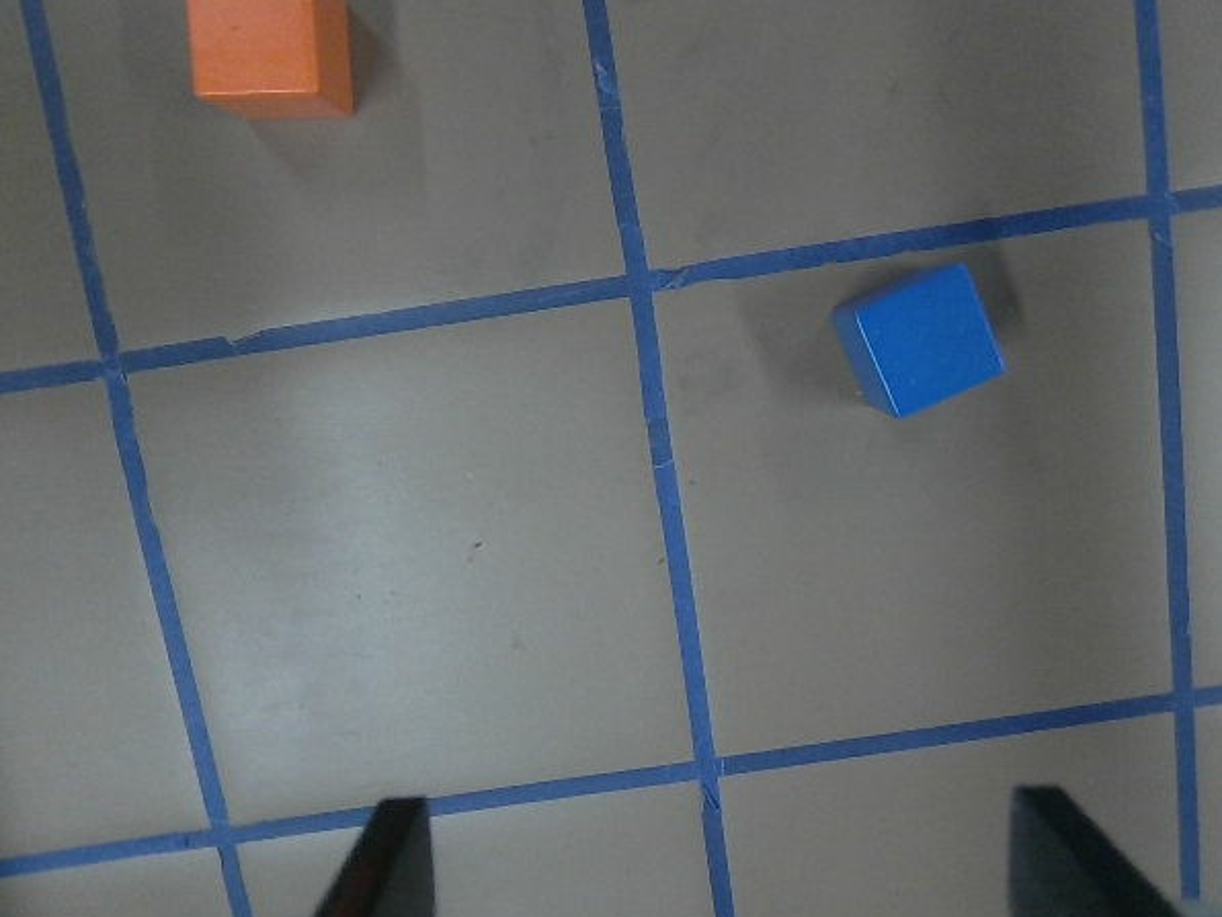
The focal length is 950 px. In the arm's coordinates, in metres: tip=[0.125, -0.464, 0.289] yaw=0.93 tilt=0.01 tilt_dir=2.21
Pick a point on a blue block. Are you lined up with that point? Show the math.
Blue block: at (919, 341)
Spot straight below the gripper: (669, 526)
Error right in the image ≈ 0.102 m
Error up in the image ≈ 0.084 m
Image right, in the arm's axes = (cos(yaw), sin(yaw)) = (cos(0.93), sin(0.93)) = (0.598, 0.802)
Image up, in the arm's axes = (-sin(yaw), cos(yaw)) = (-0.802, 0.598)
Move = error right × image right + error up × image up = 0.102 × (0.598, 0.802) + 0.084 × (-0.802, 0.598) = (-0.006, 0.132) m
New position = tip + move = (0.125, -0.464) + (-0.006, 0.132) = (0.119, -0.332) m
Distance to move = √((-0.006)² + 0.132²) = 0.132 m
Lined up (within 0.02 m)? 0.132 ≥ 0.02, so no
